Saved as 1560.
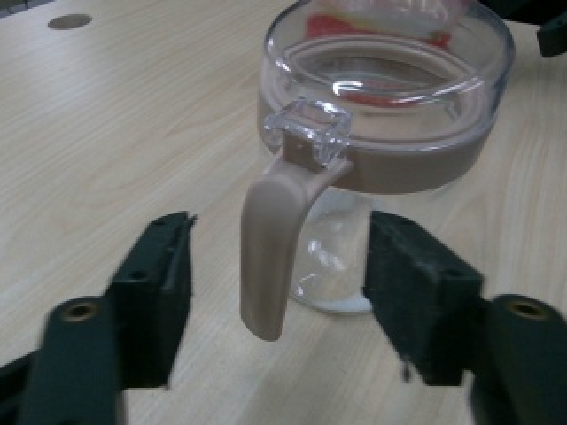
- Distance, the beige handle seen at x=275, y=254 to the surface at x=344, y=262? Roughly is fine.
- 3 in
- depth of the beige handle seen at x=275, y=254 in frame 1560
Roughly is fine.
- 4 in
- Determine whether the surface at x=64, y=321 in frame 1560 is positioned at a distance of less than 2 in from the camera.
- no
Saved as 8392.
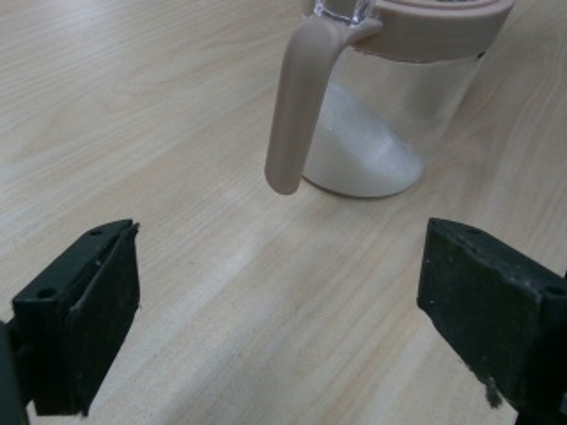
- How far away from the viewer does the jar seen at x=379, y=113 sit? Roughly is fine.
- 7 in
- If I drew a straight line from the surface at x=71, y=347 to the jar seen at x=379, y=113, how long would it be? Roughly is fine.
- 6 in
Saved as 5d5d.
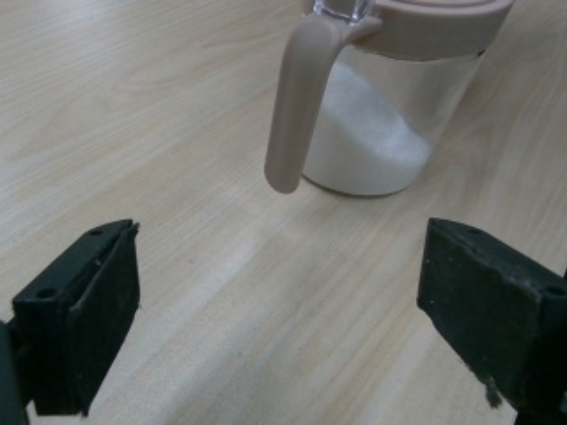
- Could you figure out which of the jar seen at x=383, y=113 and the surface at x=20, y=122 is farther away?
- the surface at x=20, y=122
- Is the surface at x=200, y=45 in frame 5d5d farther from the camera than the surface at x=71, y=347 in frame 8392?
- yes
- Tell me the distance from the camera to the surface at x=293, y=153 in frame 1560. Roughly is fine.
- 3 in
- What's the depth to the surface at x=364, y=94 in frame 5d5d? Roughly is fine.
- 6 in
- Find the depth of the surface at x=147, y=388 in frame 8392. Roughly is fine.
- 5 in
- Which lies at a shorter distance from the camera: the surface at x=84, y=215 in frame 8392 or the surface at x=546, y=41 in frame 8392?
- the surface at x=84, y=215 in frame 8392
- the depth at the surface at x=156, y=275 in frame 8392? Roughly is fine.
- 6 in
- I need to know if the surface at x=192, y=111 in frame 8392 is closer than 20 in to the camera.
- yes
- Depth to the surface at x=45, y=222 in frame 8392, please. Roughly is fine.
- 7 in
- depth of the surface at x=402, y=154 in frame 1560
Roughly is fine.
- 4 in
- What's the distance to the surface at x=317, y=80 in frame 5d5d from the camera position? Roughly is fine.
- 5 in
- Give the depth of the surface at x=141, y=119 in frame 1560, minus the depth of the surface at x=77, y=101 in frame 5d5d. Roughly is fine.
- 2 in
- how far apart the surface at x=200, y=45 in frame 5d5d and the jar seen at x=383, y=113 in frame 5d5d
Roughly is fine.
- 7 in
